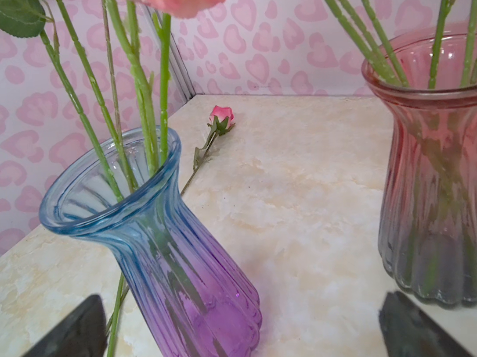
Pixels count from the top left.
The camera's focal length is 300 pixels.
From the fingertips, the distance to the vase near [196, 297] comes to 0.16 metres.
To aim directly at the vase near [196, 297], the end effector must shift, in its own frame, down.
